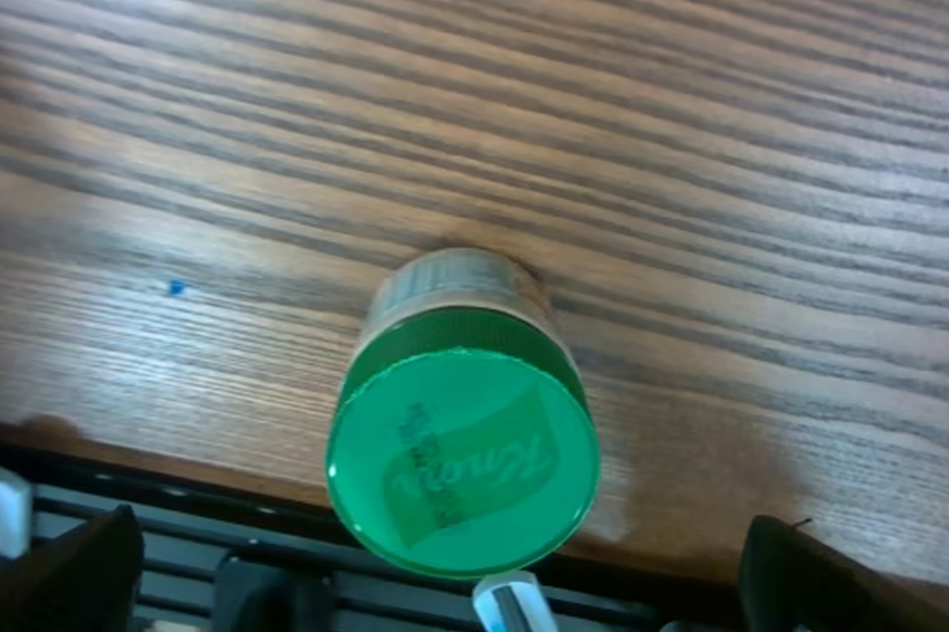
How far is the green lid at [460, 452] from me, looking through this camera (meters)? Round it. 0.15 meters
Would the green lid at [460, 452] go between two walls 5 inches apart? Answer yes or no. Yes
